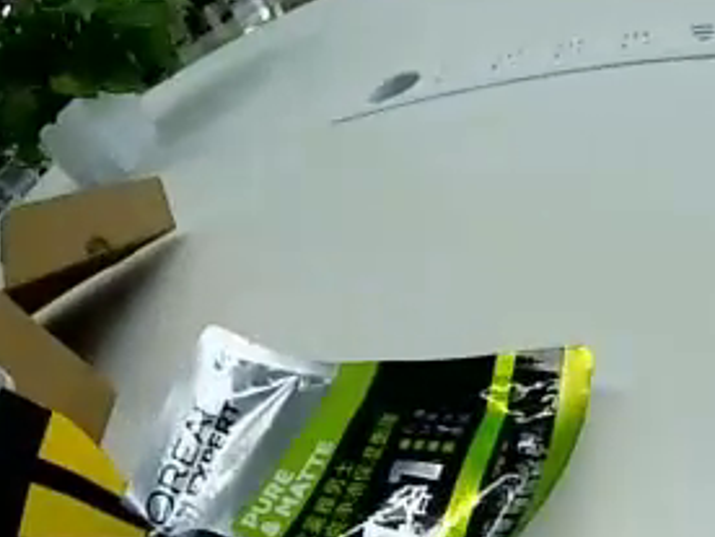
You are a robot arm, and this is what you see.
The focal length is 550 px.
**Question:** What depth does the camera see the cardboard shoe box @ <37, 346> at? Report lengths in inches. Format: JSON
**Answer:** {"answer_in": 9.3}

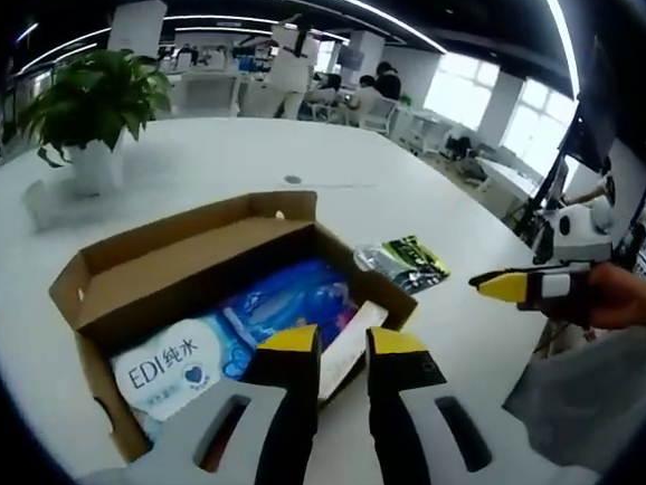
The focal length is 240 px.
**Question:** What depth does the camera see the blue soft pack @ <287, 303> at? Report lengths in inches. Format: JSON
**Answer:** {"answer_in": 8.6}

